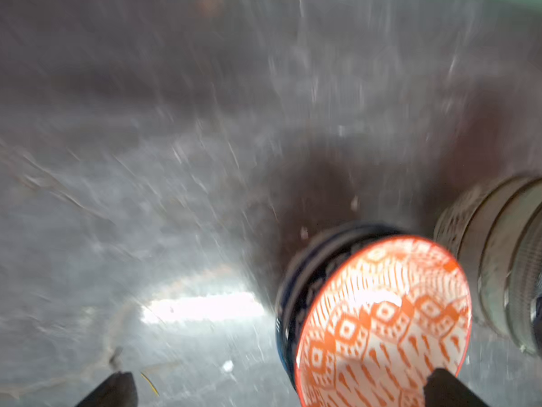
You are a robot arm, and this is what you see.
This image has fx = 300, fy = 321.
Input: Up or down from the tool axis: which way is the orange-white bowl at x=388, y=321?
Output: down
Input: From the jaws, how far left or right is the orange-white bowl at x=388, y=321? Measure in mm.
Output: right by 66
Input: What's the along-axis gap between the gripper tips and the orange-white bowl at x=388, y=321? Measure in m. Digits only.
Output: 0.074
